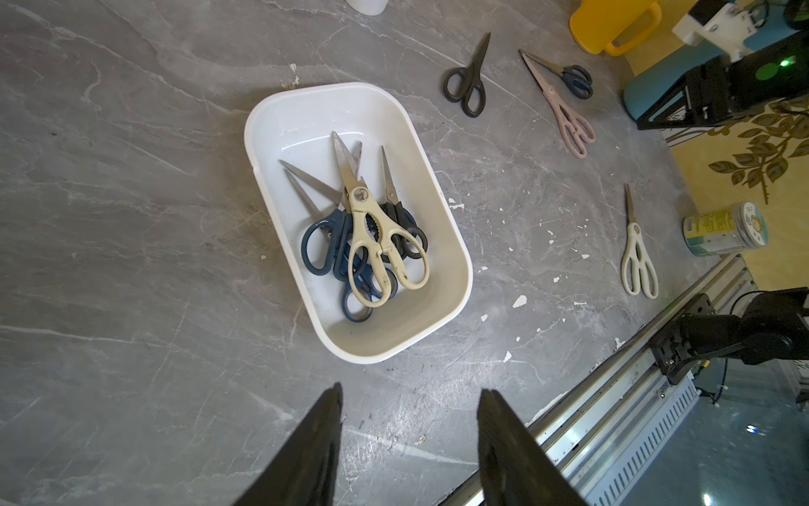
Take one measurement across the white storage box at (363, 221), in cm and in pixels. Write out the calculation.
Physical size ≈ 24.4 cm
Opposite edges: (310, 87), (412, 344)
Size in pixels = sqrt((412 - 310)^2 + (344 - 87)^2) = 277 px
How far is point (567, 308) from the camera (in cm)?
40.7
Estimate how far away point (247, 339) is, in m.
0.261
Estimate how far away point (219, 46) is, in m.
0.313
